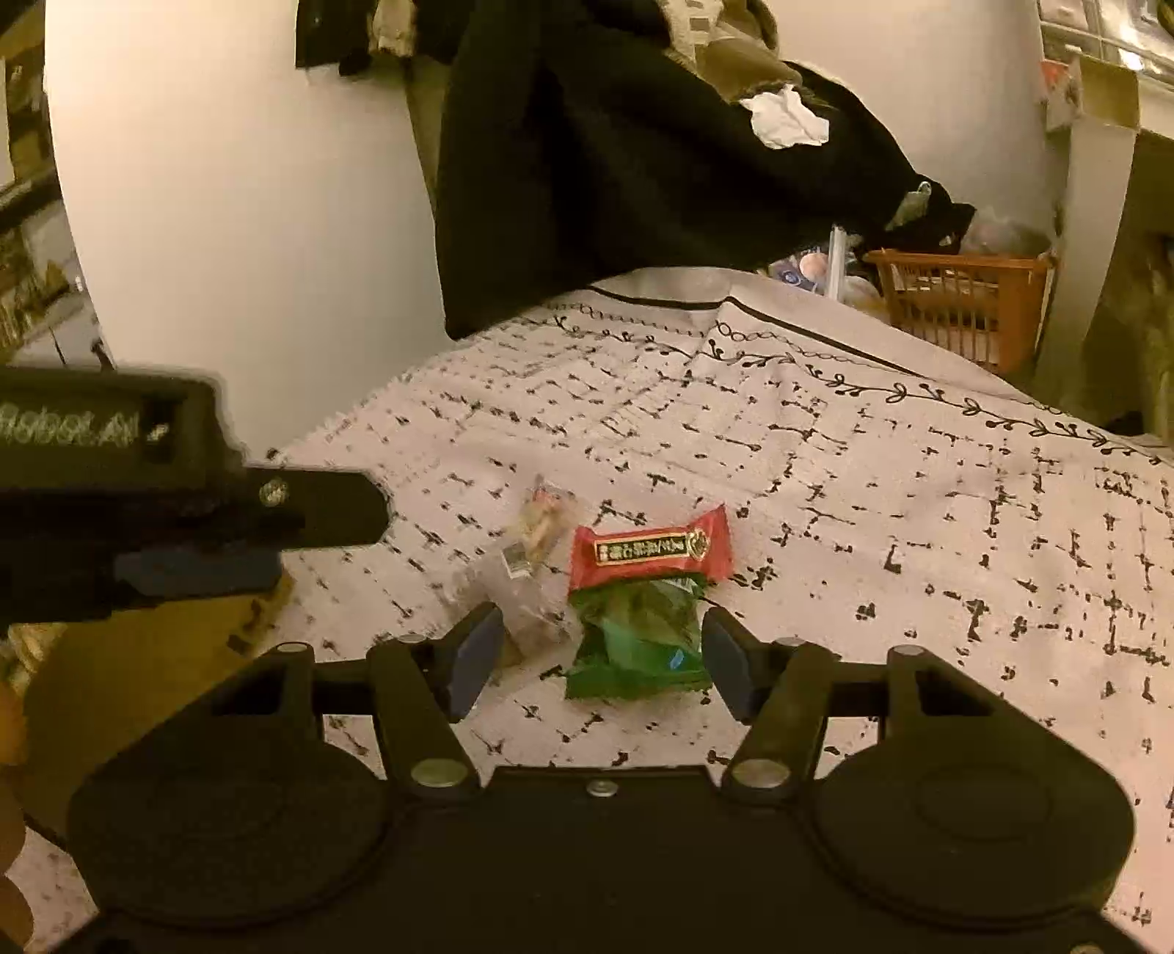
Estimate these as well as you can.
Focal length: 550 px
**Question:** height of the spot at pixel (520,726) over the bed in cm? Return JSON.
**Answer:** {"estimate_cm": 0.0}

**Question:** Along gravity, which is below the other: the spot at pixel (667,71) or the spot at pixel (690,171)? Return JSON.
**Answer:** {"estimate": "spot at pixel (690,171)"}

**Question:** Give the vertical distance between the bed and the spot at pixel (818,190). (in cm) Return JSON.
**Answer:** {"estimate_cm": 6.4}

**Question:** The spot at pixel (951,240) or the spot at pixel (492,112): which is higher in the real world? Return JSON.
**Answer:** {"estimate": "spot at pixel (492,112)"}

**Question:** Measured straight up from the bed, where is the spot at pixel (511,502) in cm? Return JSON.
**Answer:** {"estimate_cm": 0.0}

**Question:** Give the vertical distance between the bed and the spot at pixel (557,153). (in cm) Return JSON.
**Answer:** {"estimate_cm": 14.2}

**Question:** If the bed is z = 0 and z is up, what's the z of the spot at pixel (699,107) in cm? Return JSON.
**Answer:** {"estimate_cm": 15.8}

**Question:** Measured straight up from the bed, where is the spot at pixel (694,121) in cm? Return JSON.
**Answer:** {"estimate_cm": 14.6}

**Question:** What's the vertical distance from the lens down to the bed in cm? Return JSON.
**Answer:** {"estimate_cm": 17.6}

